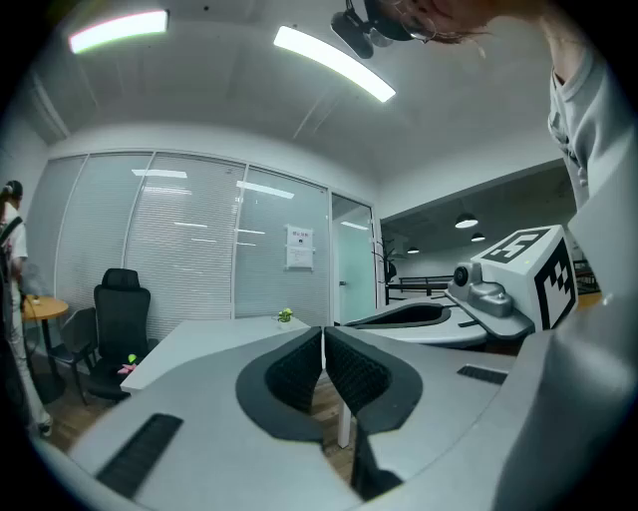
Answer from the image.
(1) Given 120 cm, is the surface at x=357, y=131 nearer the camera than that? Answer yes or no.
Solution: No.
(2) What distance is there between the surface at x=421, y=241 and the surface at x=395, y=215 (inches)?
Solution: 60.9
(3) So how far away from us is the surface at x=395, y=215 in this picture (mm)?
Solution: 2220
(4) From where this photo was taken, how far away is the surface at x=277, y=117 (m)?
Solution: 1.632
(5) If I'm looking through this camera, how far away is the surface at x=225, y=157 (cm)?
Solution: 125.9
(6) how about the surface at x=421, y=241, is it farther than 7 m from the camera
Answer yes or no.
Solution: No.
